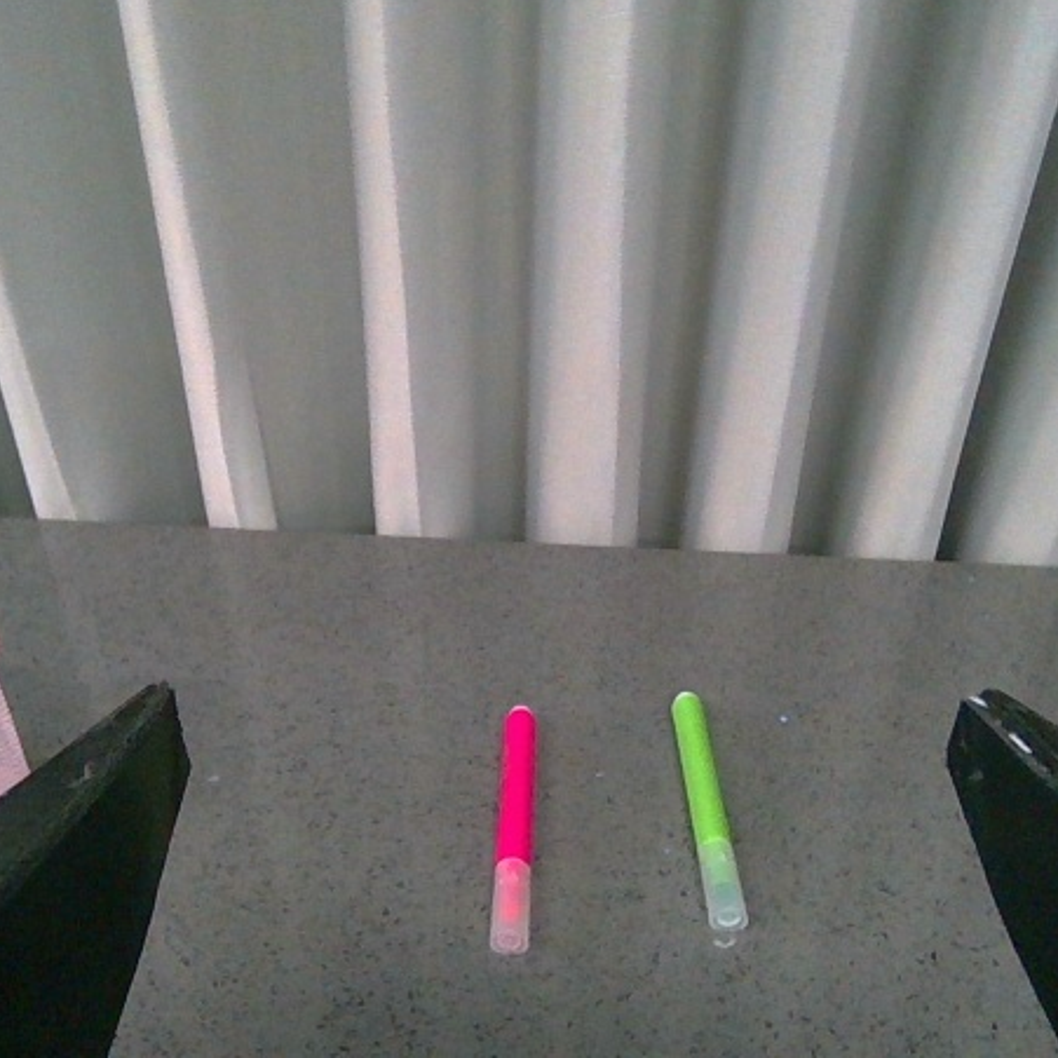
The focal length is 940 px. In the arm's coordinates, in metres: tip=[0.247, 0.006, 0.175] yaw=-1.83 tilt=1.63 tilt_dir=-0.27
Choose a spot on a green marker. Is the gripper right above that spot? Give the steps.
Green marker: at (704, 805)
Going straight down, the gripper lands: below the image
Error right in the image ≈ 0.091 m
Error up in the image ≈ 0.242 m
Image right, in the arm's axes = (cos(yaw), sin(yaw)) = (cos(-1.83), sin(-1.83)) = (-0.256, -0.967)
Image up, in the arm's axes = (-sin(yaw), cos(yaw)) = (0.967, -0.256)
Move = error right * image right + error up * image up = 0.091 * (-0.256, -0.967) + 0.242 * (0.967, -0.256) = (0.211, -0.150) m
Goal = tip + move = (0.247, 0.006) + (0.211, -0.150) = (0.458, -0.144) m
Length of the move = sqrt(0.211^2 + (-0.150)^2) = 0.259 m
Lined up (within 0.02 m)? 0.259 >= 0.02, so no
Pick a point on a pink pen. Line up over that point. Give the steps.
Pink pen: at (517, 775)
Going straight down, the gripper lands: below the image
Error right in the image ≈ 0.005 m
Error up in the image ≈ 0.263 m
Image right, in the arm's axes = (cos(yaw), sin(yaw)) = (cos(-1.83), sin(-1.83)) = (-0.256, -0.967)
Image up, in the arm's axes = (-sin(yaw), cos(yaw)) = (0.967, -0.256)
Move = error right * image right + error up * image up = 0.005 * (-0.256, -0.967) + 0.263 * (0.967, -0.256) = (0.253, -0.072) m
Goal = tip + move = (0.247, 0.006) + (0.253, -0.072) = (0.500, -0.066) m
Length of the move = sqrt(0.253^2 + (-0.072)^2) = 0.263 m
Already lined up (within 0.02 m)? 0.263 >= 0.02, so no
